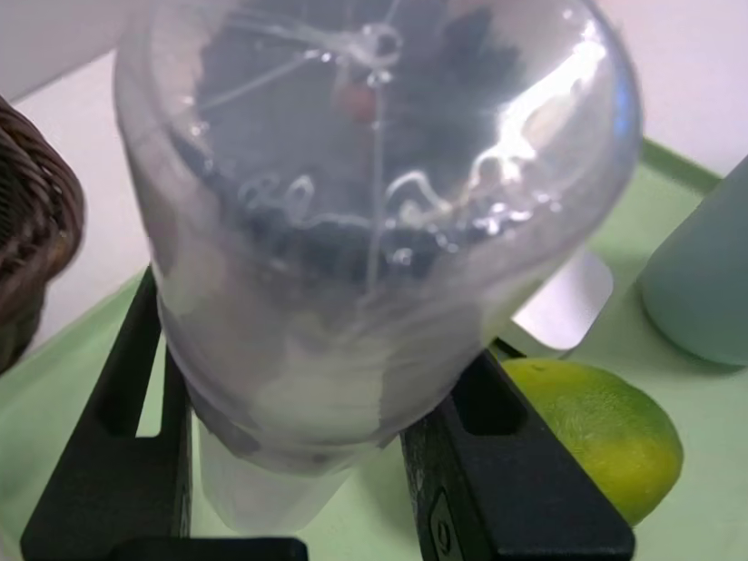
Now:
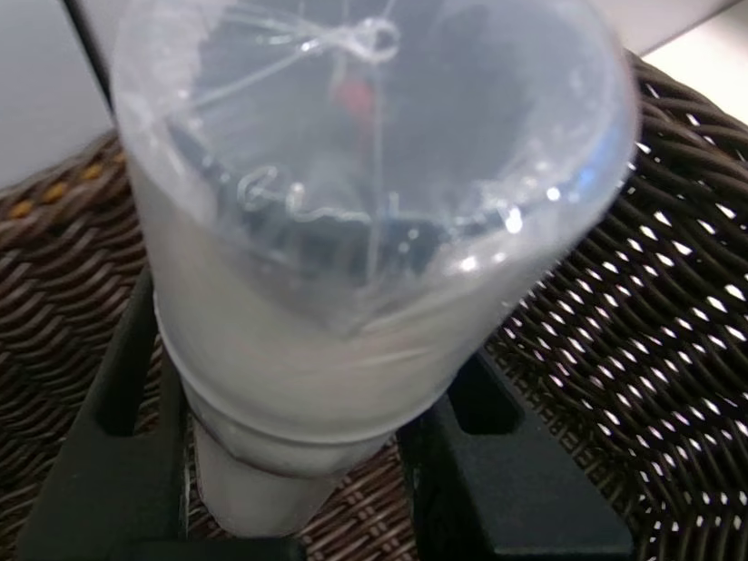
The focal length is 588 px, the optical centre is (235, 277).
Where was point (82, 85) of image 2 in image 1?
out of view
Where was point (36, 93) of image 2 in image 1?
out of view
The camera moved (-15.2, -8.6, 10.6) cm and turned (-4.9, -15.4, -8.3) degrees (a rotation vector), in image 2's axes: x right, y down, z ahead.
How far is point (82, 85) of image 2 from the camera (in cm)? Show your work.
Match in image 1: out of view, so can't triangulate
Estimated depth: about 14.9 cm
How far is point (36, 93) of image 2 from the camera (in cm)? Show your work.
Match in image 1: out of view, so can't triangulate
Estimated depth: about 14.4 cm
